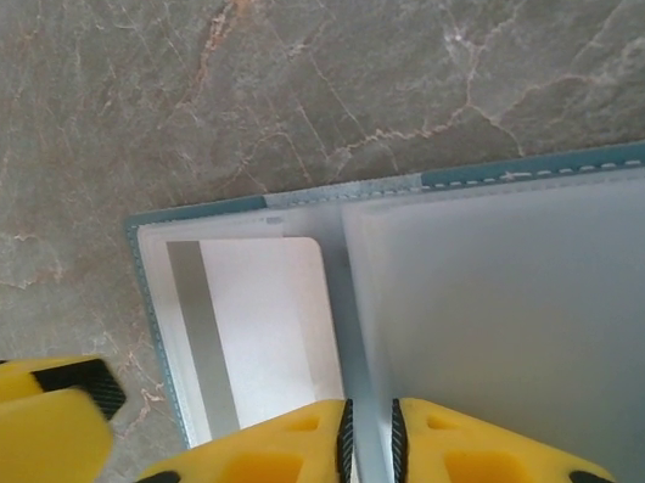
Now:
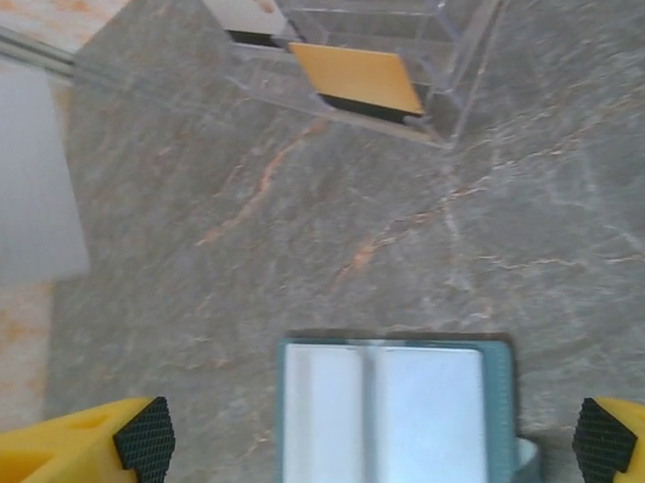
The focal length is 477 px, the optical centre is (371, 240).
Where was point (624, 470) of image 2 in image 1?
on the gripper
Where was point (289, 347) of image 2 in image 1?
[141, 232]
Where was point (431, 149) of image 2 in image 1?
out of view
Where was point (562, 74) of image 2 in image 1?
out of view
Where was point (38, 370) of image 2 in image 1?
out of view
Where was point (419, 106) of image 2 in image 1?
out of view
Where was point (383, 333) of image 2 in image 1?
[343, 164]
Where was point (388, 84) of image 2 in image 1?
out of view
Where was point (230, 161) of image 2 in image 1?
out of view
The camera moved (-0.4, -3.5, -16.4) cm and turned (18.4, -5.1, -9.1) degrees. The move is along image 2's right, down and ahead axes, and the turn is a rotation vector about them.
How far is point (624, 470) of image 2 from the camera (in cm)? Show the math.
In image 1: it moves with the camera, so can't triangulate
Depth by eye ≈ 7.7 cm
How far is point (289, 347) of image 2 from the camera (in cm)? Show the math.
In image 1: (141, 232)
Lens distortion: small
With the camera's turn undone = (141, 232) rotated by (-18.4, 5.1, 9.1) degrees = (176, 353)
Disparity in x = 176 - 289 = -113 px
Pixels from centre = 176 - 371 = -195 px
Depth = (focal length · move right - pixels from centre · move ahead) / disparity = (477 · (-0.4) - (-195) · (-16.4)) / (-113) = (-190.8 - 3198) / (-113) = -3388.8 / (-113) = 30.0 cm
